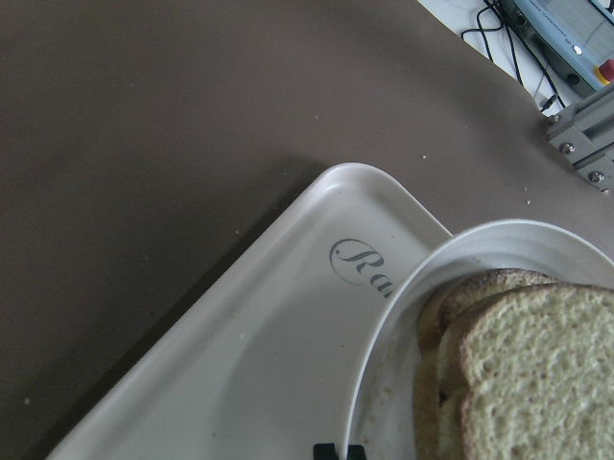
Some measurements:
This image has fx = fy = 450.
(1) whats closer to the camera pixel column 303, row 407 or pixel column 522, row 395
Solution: pixel column 522, row 395
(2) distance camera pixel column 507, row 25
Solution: 61.5 cm
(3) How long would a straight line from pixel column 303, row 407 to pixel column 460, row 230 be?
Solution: 14.7 cm
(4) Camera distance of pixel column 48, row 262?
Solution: 17.0 cm
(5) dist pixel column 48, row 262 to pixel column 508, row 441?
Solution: 17.5 cm
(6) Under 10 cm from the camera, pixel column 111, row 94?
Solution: no
